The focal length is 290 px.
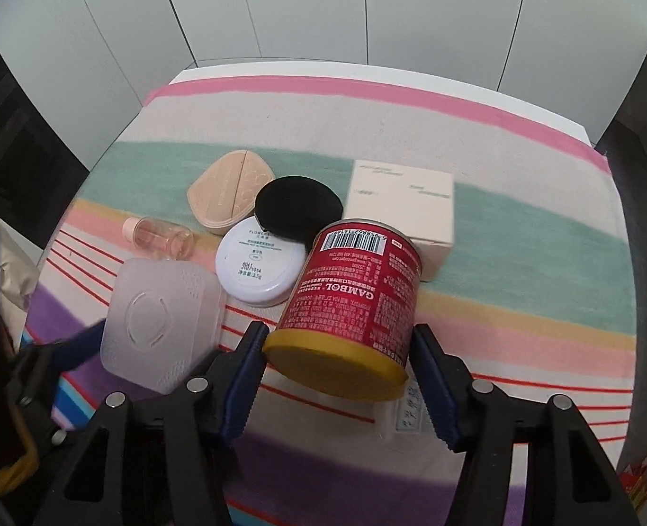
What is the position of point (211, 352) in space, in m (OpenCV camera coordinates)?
(-0.064, 0.051, 0.152)

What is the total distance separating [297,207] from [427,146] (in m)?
0.120

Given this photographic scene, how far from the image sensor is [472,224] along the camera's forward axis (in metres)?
0.177

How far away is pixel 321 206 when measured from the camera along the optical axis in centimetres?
17.1

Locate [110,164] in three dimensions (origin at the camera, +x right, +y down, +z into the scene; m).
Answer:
(-0.249, -0.110, 0.259)

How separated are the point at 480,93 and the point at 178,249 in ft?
1.044

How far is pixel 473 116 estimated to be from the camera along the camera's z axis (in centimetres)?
21.9

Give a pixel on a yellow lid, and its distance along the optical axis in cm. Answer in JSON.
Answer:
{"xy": [337, 366], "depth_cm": 9.4}

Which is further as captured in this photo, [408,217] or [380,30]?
[380,30]

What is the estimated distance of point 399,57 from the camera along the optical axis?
796 millimetres

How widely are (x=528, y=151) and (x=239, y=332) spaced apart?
27.2 cm

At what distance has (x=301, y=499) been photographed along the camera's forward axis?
0.407ft

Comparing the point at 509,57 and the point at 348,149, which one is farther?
the point at 509,57

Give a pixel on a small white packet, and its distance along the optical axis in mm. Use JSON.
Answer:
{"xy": [407, 409], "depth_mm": 126}

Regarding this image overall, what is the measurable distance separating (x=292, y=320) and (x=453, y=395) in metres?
0.059

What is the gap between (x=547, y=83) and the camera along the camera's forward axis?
23.11 inches

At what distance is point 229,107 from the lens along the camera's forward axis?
0.854 ft

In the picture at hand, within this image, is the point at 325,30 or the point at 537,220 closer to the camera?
the point at 537,220

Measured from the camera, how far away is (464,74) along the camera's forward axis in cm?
73.9
